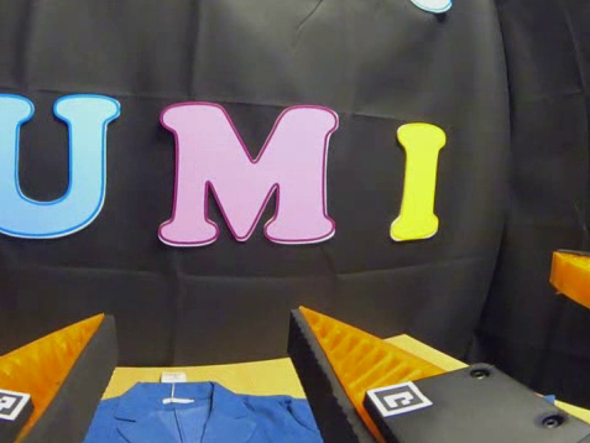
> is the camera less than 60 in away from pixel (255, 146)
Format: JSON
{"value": true}
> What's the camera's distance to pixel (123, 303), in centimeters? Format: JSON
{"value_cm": 72}
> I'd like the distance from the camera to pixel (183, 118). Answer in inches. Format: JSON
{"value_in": 27}
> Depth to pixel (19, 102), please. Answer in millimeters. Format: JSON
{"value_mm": 557}
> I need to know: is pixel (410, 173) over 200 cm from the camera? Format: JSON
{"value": false}
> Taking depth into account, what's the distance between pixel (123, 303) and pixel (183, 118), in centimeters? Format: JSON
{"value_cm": 43}
